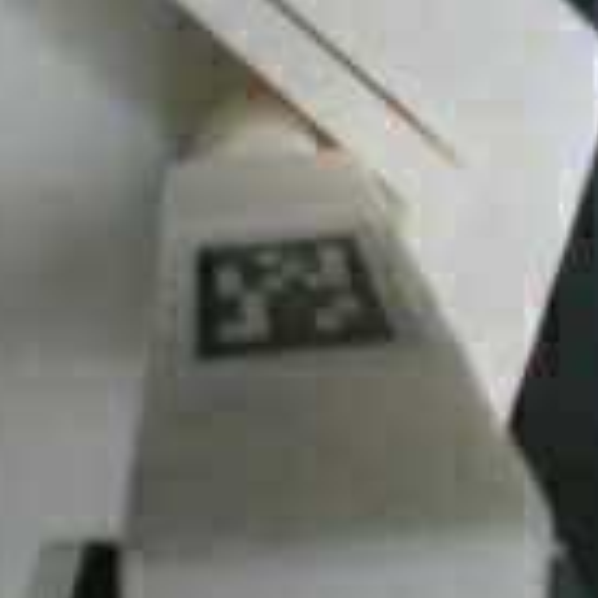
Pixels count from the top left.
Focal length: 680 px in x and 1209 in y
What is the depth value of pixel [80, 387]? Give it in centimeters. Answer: About 14.2 cm
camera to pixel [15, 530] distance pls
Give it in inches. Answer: About 5.7 in
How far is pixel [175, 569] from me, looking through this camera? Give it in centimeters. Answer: About 5.8 cm
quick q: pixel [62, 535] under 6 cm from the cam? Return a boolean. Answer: False
